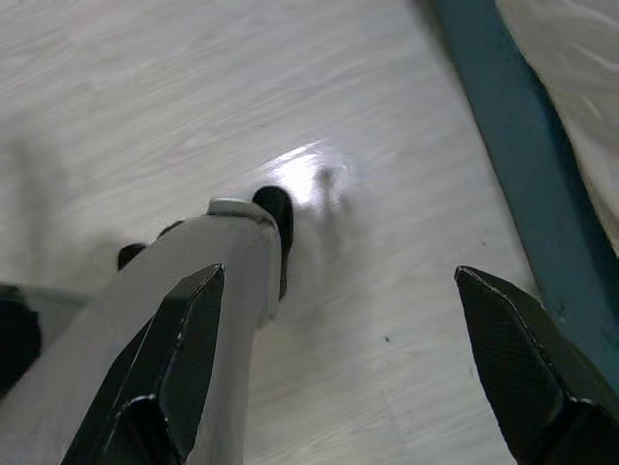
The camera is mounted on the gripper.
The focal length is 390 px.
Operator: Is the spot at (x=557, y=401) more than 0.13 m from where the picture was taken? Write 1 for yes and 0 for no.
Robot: 0
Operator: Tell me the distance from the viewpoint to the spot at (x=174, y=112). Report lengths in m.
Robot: 0.63
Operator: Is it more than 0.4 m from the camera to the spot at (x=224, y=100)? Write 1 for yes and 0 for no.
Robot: 1
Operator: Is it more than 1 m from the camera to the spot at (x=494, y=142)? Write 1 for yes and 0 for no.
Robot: 0
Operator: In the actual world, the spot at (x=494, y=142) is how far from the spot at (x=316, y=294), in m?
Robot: 0.36
